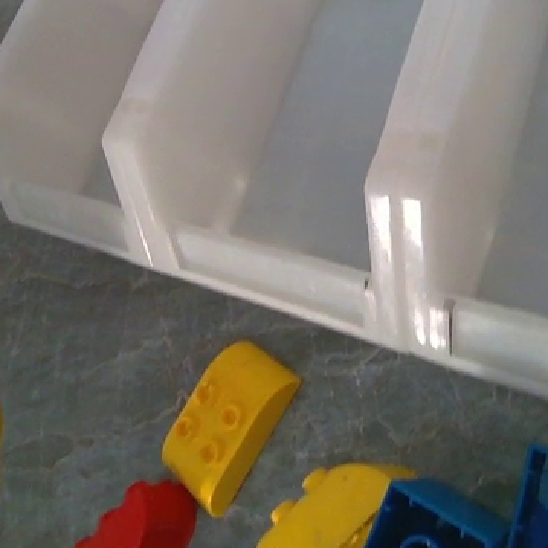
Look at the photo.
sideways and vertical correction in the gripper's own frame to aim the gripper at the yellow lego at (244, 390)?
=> It's 2.3 centimeters to the left and 10.3 centimeters down.
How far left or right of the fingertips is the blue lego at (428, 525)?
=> From here, 3.7 centimeters to the right.
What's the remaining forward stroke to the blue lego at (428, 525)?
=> Around 4.6 centimeters to go.
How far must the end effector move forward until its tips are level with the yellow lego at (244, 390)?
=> 11.1 centimeters from the fingertips.
